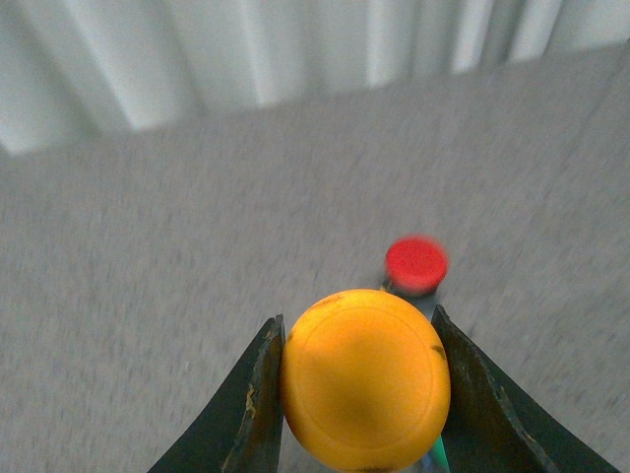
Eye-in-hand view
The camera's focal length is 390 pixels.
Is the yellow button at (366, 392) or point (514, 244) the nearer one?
the yellow button at (366, 392)
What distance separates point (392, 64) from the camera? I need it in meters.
Maybe 0.49 m.
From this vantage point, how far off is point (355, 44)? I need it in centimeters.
The camera is 47 cm from point (355, 44).
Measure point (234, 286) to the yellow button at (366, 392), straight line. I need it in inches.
Approximately 10 in.
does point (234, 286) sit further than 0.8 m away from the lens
no
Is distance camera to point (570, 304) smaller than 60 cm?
yes
